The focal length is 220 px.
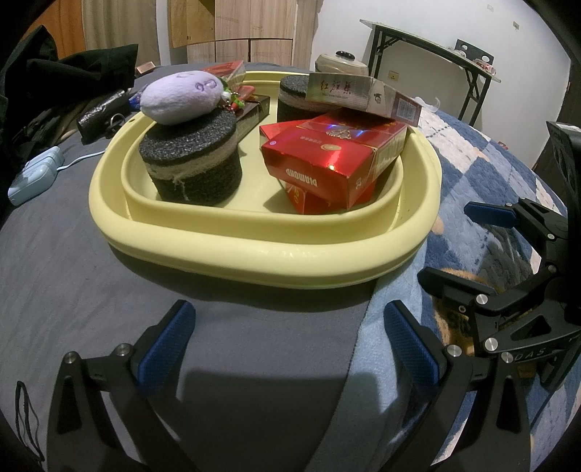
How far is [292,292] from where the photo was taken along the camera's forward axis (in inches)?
4.73

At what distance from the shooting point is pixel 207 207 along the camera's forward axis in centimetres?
10.3

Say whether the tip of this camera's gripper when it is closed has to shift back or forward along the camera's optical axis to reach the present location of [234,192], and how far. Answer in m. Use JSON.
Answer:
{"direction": "forward", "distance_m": 0.025}

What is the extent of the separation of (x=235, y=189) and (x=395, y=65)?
7.062ft

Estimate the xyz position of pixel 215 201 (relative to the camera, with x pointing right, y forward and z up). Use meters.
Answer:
(-0.048, 0.145, 0.025)

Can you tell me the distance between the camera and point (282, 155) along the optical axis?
0.113 metres

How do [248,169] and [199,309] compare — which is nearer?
[199,309]

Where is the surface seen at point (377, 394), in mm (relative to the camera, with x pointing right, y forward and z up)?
(45, 87, -78)

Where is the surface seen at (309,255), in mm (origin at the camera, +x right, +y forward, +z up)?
(8, 87, -7)

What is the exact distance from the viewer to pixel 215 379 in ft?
0.299

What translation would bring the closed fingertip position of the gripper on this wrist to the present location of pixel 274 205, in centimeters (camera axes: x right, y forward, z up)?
(-0.8, 2.0, 5.7)

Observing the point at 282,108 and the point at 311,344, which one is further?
the point at 282,108

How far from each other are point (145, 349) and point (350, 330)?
9.8 cm

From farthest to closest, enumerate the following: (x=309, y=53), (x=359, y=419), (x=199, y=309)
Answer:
1. (x=309, y=53)
2. (x=199, y=309)
3. (x=359, y=419)

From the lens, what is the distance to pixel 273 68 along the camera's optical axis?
1.138ft

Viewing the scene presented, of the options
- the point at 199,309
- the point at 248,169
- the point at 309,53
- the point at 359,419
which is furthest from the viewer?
the point at 309,53

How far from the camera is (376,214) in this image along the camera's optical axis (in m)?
0.114

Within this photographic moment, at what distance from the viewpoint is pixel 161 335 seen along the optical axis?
0.077m

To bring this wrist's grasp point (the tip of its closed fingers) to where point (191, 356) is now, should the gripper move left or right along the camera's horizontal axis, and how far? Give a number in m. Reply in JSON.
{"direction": "left", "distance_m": 0.049}

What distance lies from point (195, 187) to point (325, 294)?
0.098 m

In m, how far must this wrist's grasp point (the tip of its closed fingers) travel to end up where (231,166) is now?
0.089

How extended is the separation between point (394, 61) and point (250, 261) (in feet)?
7.258

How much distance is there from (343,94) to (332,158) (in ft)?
0.140

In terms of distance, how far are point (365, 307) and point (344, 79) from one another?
129 mm

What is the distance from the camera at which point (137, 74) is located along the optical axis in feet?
1.064

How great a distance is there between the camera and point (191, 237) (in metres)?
0.089

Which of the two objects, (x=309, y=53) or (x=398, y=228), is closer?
(x=398, y=228)
